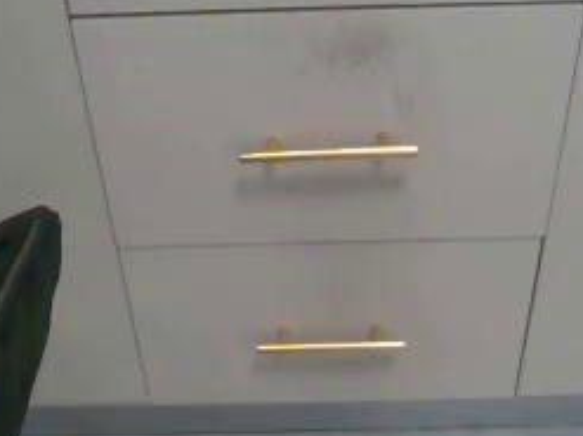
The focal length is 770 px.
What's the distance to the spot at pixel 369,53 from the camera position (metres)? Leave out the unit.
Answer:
0.636
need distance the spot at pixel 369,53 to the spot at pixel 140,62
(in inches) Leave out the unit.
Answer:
7.4
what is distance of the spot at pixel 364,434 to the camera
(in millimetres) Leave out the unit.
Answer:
912
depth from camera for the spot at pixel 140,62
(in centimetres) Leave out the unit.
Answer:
63.8
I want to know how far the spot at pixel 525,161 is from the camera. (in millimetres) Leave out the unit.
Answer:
697
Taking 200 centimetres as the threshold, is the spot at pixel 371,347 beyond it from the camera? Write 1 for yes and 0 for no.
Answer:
0
